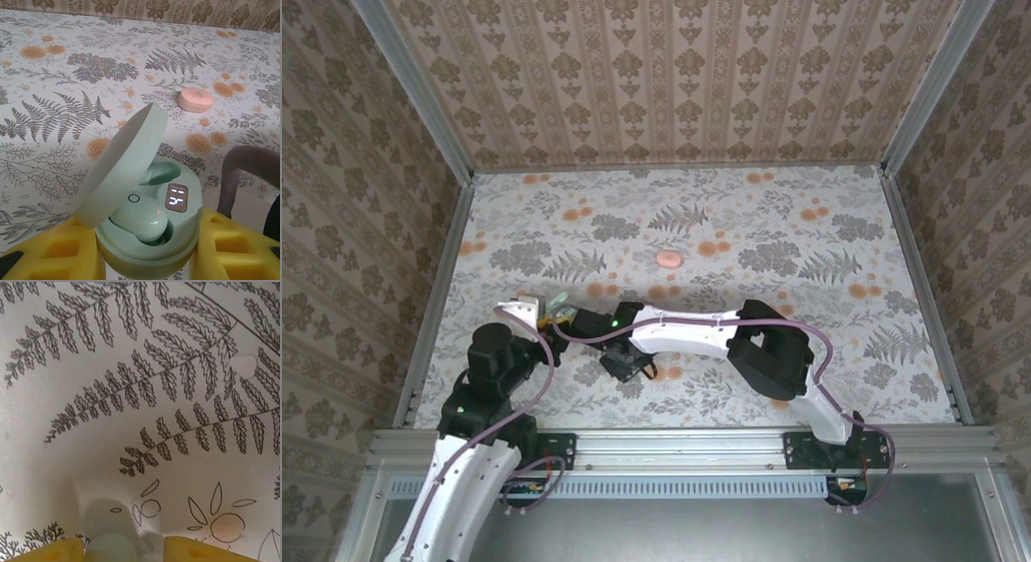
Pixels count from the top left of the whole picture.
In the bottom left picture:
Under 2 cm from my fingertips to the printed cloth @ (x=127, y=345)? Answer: nope
